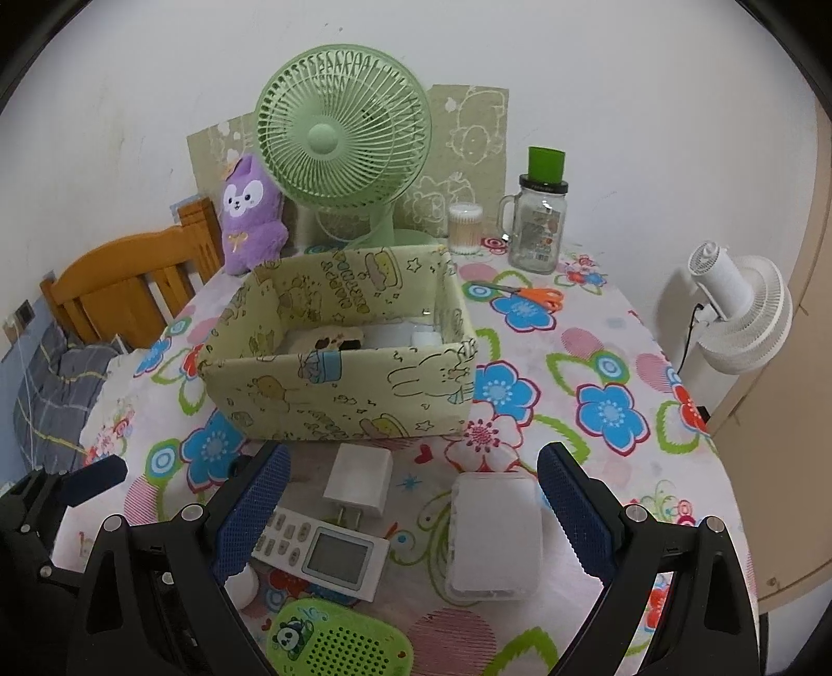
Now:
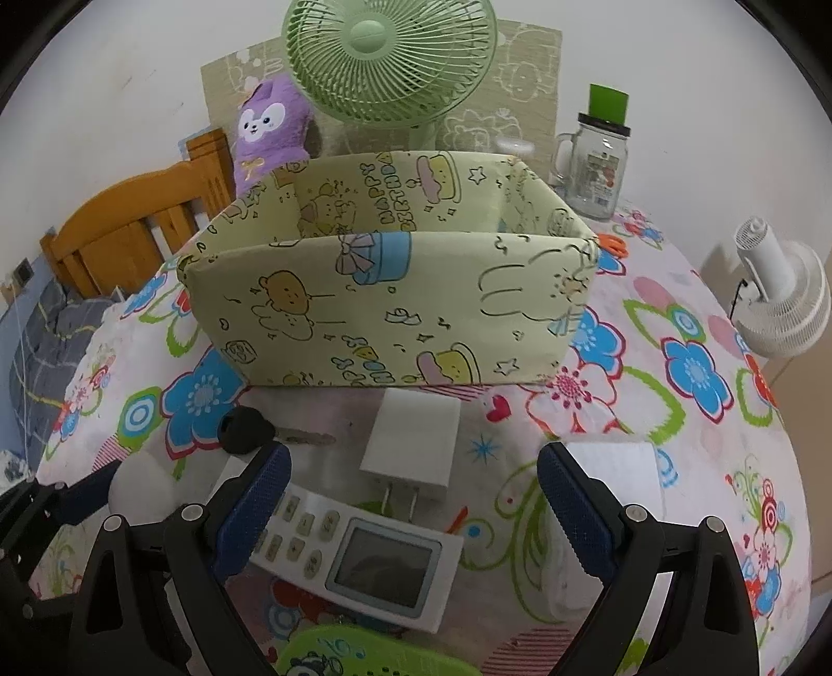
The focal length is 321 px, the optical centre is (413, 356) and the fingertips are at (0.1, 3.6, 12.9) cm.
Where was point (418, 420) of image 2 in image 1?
[360, 465]
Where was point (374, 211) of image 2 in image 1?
[335, 299]
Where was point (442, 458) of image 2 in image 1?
[376, 490]
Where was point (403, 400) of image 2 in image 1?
[350, 452]
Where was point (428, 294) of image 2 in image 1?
[357, 387]
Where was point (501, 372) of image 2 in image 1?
[422, 429]
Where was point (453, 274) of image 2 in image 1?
[371, 375]
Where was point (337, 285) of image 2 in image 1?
[300, 384]
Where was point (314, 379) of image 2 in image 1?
[294, 436]
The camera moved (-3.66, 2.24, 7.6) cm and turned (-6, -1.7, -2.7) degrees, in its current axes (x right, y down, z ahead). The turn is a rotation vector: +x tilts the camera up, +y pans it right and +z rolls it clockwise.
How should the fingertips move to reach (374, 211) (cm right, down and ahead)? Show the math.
Same point in image 1: (335, 299)
Lens distortion: too large to triangulate
Depth by eye ≈ 24.7 cm
Right of the camera ≈ -3.3 cm
Down from the camera ≈ -12.0 cm
Offset = (right, down, depth) − fingertips = (-3.3, -12.0, 24.7) − (0.1, 3.6, 12.9) = (-3.4, -15.6, 11.8) cm
Is that point where the fingertips would close? no
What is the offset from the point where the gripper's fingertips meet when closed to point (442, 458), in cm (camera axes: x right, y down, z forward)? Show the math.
Same point in image 1: (376, 490)
Lens distortion: too large to triangulate
Depth by eye ≈ 13.7 cm
Right of the camera ≈ 1.3 cm
Down from the camera ≈ 4.5 cm
Offset = (right, down, depth) − fingertips = (1.3, 4.5, 13.7) − (0.1, 3.6, 12.9) = (1.2, 0.9, 0.8) cm
Is that point where the fingertips would close? maybe
